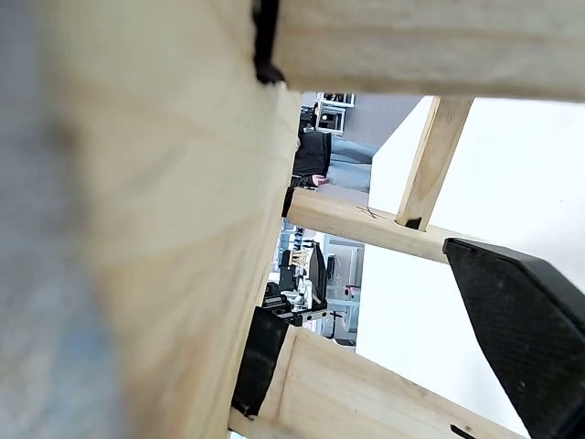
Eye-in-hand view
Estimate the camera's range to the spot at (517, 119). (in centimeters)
About 25.6 cm.

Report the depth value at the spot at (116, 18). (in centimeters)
About 3.1 cm.

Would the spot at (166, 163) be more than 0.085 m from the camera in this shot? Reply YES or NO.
NO.

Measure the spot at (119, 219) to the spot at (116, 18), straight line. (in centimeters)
About 2.3 cm.

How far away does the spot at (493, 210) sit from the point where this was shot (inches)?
About 11.0 in.

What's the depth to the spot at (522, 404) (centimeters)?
About 6.1 cm.

